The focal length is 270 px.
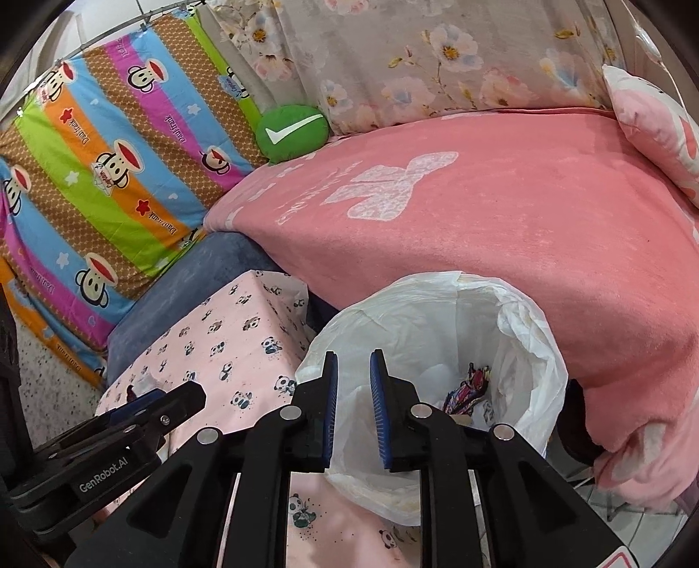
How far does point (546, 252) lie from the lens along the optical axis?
236mm

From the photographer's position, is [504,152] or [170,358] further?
[170,358]

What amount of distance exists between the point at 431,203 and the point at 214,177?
3.478ft

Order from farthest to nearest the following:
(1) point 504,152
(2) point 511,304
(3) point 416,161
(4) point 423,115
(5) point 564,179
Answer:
(4) point 423,115 > (3) point 416,161 > (1) point 504,152 > (5) point 564,179 > (2) point 511,304

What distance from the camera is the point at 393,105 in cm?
84.5

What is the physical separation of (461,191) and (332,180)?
36.9cm

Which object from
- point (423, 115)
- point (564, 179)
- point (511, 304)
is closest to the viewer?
point (511, 304)

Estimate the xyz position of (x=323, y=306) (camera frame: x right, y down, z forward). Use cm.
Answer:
(-7.2, 3.2, 71.1)

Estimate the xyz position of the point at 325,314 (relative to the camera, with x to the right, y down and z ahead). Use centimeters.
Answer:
(-6.9, 5.5, 72.6)

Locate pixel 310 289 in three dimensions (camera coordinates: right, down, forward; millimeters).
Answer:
(-106, -12, 705)

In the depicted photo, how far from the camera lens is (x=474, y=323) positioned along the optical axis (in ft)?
1.01

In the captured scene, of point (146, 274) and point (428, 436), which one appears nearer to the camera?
point (428, 436)

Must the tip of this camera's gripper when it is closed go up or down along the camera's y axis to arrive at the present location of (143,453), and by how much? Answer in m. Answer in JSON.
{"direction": "down", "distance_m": 0.028}

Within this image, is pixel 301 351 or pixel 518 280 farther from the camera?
pixel 301 351

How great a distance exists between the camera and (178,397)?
0.391 ft

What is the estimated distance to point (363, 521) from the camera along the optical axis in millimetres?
166

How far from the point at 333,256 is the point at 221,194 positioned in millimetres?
913

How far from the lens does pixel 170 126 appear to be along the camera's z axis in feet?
2.57

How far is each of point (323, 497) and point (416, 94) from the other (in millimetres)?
1076

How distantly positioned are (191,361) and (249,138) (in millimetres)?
1139

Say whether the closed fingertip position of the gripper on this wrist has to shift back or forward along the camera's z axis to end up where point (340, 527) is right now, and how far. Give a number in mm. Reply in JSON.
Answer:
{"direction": "forward", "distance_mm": 35}

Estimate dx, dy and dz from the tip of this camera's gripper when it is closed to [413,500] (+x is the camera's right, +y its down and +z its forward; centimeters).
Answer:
(4.4, 11.5, 2.5)

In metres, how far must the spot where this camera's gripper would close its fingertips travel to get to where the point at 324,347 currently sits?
0.18

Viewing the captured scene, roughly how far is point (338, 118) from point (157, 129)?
80.3 centimetres

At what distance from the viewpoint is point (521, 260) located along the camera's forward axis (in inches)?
9.76

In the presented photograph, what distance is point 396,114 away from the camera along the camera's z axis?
0.88 m

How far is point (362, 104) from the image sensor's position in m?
0.92
